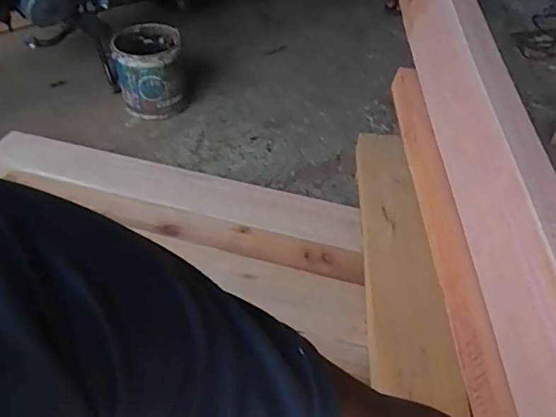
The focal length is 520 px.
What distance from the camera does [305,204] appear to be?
1124 mm

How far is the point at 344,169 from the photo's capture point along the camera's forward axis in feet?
4.292

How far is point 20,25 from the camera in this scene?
1.462 meters

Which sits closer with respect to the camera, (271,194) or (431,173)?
(431,173)

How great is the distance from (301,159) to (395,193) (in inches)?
17.08

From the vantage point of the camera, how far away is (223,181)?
1.154m

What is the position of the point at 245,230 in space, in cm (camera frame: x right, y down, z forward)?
(-6.6, 4.4, 107.1)

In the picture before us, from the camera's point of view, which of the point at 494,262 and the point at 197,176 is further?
the point at 197,176

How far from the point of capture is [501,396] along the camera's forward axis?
1.959 ft

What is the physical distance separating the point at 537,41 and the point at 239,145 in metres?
1.182

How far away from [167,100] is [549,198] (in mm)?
1000

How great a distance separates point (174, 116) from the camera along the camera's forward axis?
140.4cm

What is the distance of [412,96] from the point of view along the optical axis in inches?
35.43

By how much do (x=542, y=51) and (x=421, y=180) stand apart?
4.027 feet

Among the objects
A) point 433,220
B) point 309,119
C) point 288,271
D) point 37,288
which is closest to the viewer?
point 37,288

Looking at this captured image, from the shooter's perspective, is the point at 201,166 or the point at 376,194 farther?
the point at 201,166

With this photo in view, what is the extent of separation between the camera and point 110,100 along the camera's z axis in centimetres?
140.6

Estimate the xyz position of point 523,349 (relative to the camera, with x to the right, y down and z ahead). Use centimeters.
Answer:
(27.2, 15.6, 57.9)

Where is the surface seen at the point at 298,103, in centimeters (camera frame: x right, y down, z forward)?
(5.8, -30.4, 151.8)

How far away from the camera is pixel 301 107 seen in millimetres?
1496

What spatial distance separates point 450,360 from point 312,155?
771mm

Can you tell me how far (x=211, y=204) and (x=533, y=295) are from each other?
2.229 ft

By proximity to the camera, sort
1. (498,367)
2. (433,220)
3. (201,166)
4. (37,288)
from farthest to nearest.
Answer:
(201,166) > (433,220) > (498,367) > (37,288)
